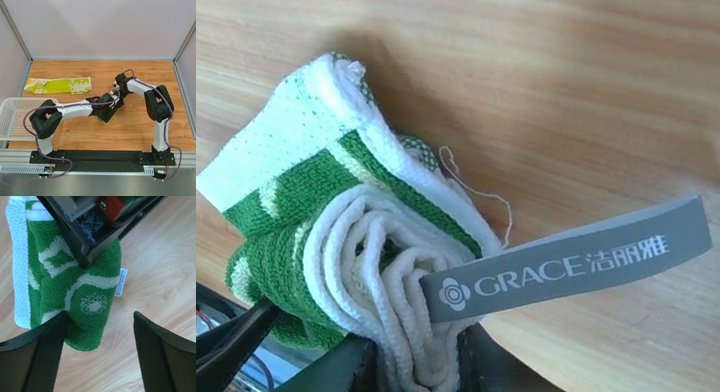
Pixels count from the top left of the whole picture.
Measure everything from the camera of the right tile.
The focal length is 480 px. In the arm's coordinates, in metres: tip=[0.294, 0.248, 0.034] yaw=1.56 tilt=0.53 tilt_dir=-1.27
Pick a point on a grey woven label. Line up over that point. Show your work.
Grey woven label: pixel (566, 274)
Spot straight below the gripper: (452, 259)
Gap right in the image ~ 0.034 m
Gap up in the image ~ 0.049 m (measured in the arm's xy plane; from this camera angle, the point appears below the landing spot)
Image right, in the arm's axes = (cos(yaw), sin(yaw)) = (cos(1.56), sin(1.56)) = (0.011, 1.000)
Image up, in the arm's axes = (-sin(yaw), cos(yaw)) = (-1.000, 0.011)
Move = gap right * image right + gap up * image up = 0.034 * (0.011, 1.000) + 0.049 * (-1.000, 0.011) = (-0.049, 0.035) m
Goal = tip + move = (0.294, 0.248) + (-0.049, 0.035) = (0.245, 0.283) m
Length of the move = sqrt((-0.049)**2 + 0.035**2) = 0.060 m
Lined up to begin with (within 0.02 m)? 0.060 >= 0.02, so no
